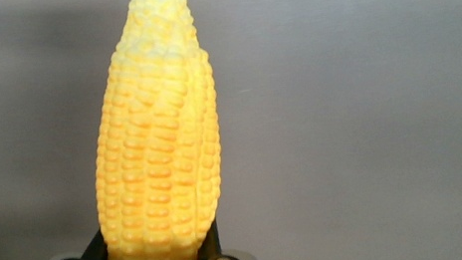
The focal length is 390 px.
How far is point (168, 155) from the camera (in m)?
0.127
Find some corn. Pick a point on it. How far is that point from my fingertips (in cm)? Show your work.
Where the fingertips would meet: pixel (160, 231), depth: about 16.4 cm
Corn: pixel (157, 146), depth: about 12.6 cm
Forward = object depth - fingertip depth = 12.6 - 16.4 = -3.8 cm
Right of the fingertips: about 0.2 cm
Down from the fingertips: about -4.2 cm
Distance = sqrt(forward^2 + right^2 + down^2) = sqrt((-3.8)^2 + 0.2^2 + (-4.2)^2) = 5.7 cm
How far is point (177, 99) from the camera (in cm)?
12.7
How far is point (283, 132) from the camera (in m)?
0.308
